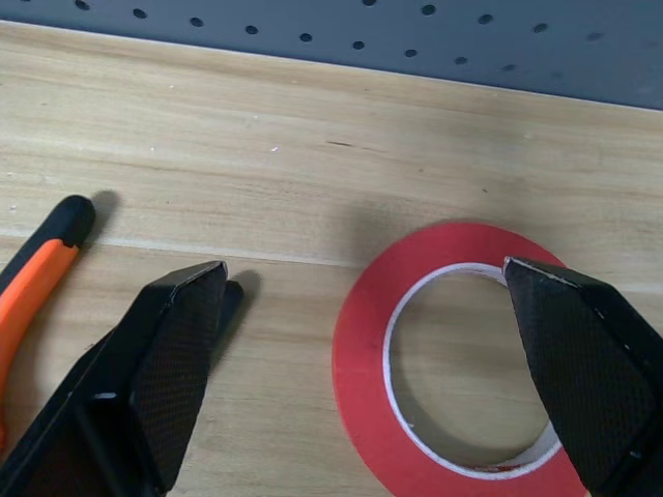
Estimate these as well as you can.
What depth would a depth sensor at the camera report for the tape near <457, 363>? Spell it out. sixteen centimetres
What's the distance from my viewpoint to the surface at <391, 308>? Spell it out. fifteen centimetres
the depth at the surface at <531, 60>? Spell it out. nineteen centimetres
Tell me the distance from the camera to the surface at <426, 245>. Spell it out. sixteen centimetres
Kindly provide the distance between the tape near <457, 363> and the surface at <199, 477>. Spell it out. ten centimetres
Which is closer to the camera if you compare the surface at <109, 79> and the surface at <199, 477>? the surface at <199, 477>
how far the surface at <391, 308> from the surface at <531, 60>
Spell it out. fourteen centimetres
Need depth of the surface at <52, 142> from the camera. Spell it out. seventeen centimetres
